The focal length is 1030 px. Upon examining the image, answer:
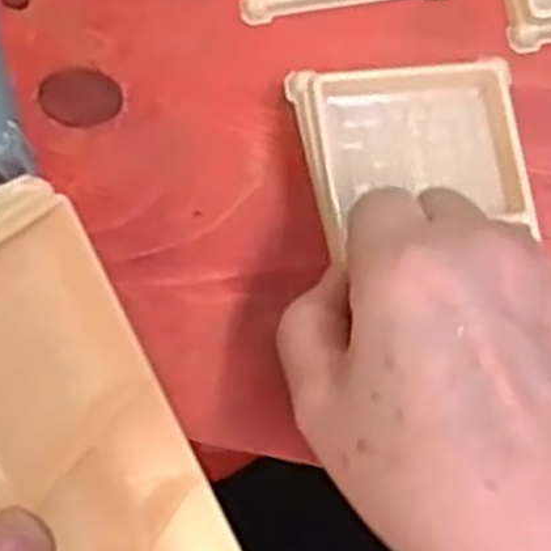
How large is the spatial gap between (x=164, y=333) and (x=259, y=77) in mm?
104

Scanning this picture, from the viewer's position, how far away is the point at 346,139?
36.4cm

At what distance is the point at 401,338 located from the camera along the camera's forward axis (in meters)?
0.265

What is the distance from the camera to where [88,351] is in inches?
10.98

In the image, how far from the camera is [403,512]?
261 mm

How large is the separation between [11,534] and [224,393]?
5.67 inches

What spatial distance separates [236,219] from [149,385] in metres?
0.103

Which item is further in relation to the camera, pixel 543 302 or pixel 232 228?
pixel 232 228

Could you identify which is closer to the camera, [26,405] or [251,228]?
[26,405]

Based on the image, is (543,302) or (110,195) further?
(110,195)

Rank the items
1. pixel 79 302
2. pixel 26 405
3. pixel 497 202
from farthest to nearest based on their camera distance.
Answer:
pixel 497 202 > pixel 79 302 > pixel 26 405

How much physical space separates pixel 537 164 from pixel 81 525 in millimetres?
216

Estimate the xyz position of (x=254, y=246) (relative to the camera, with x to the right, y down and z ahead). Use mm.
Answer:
(-8, -11, 379)

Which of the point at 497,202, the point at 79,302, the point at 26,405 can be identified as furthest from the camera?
the point at 497,202

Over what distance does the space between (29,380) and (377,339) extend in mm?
89

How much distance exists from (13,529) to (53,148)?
18.6cm

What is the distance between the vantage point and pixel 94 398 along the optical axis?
0.276 m

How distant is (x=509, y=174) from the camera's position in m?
0.355

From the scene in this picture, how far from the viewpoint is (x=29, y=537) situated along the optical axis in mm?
232

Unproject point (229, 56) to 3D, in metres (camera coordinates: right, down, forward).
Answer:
(-0.018, -0.084, 0.393)

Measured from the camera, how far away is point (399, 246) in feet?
0.898

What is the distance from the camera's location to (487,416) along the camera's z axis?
10.01 inches

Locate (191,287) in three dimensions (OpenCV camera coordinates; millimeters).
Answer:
(-31, 4, 378)
